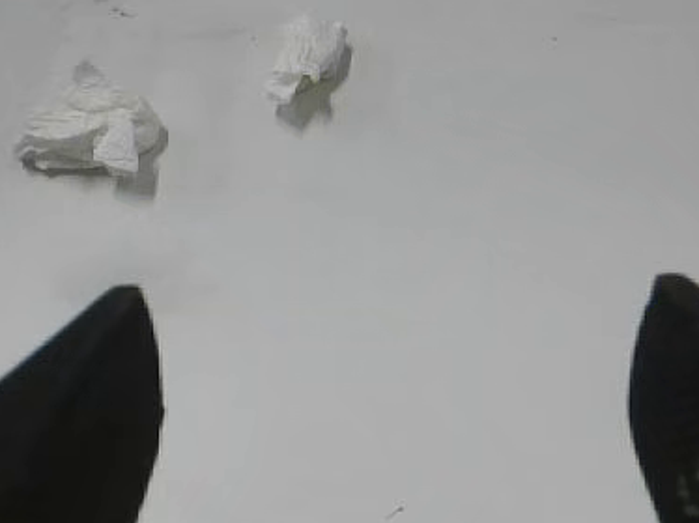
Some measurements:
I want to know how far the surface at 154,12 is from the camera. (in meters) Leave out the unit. 0.48
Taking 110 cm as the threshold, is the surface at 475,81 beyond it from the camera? nope
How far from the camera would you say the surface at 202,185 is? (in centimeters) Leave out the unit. 42
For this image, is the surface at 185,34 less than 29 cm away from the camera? nope
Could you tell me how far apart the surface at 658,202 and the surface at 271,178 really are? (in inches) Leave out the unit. 7
